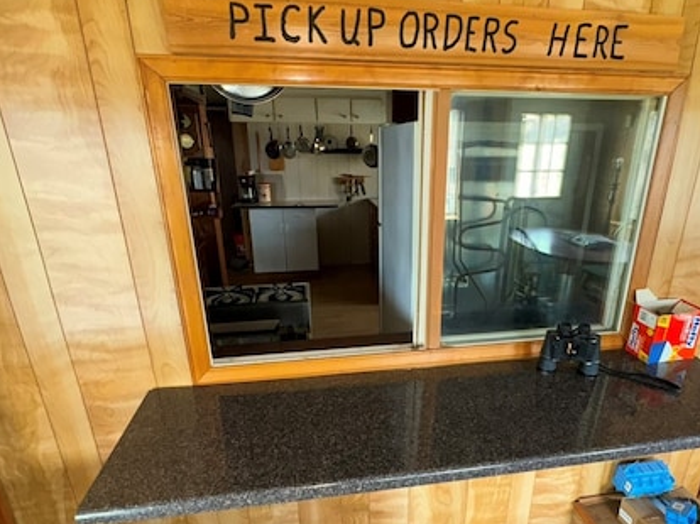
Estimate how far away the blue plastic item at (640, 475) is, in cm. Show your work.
Endpoints: (611, 482), (674, 478)
Physical size ≈ 23.4 cm
Size in the image = √((674 − 611)² + (482 − 478)²) = 63 px
Focal length ≈ 430 px
Distance = focal length × physical size / size in the image = 430 × 23.4 / 63 = 159.7 cm
